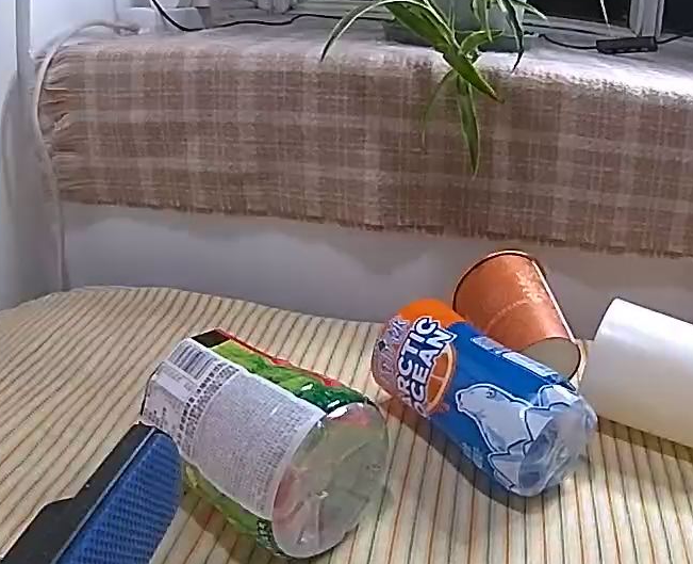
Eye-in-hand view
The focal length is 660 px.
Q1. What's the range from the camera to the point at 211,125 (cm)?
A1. 50.0 cm

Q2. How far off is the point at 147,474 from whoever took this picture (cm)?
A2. 9.9 cm

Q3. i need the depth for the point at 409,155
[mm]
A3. 481 mm

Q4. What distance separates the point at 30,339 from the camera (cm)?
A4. 45.4 cm

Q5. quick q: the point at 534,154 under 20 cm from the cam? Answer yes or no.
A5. no

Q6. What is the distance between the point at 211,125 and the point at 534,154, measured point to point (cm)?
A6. 25.1 cm

